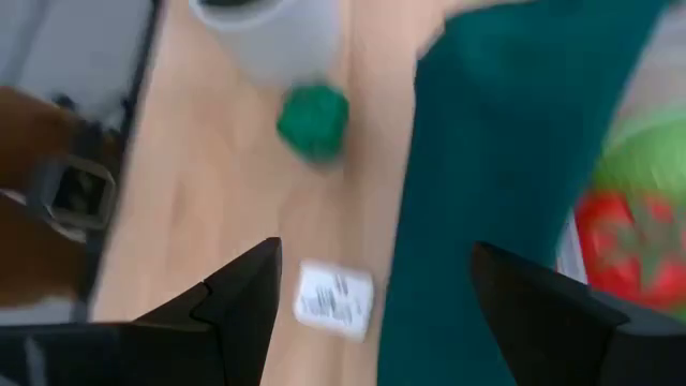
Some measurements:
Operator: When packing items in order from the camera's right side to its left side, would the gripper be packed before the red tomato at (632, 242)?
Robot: No.
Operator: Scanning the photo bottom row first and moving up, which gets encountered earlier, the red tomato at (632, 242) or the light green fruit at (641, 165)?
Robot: The red tomato.
